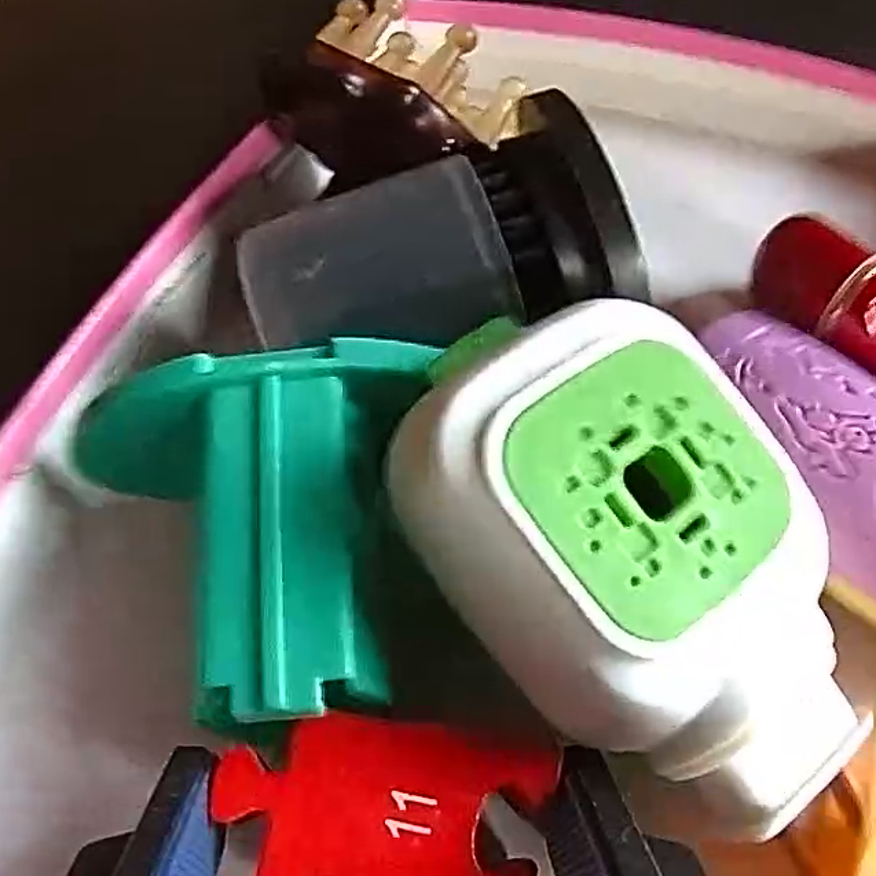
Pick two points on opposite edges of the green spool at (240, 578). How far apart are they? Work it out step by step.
Physical size: about 5.7 cm
Edges: (217, 733), (275, 350)
Size in pixels = sqrt((275 - 217)^2 + (733 - 350)^2) = 387 px
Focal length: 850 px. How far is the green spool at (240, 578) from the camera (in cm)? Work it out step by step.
Depth = focal length * physical size / size in pixels = 850 * 5.7 / 387 = 12.5 cm
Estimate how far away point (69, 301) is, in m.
0.21
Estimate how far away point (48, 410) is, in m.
0.15
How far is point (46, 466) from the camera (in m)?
0.15
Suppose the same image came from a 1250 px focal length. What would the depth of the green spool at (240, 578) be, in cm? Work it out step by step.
Depth = focal length * physical size / size in pixels = 1250 * 5.7 / 387 = 18.4 cm
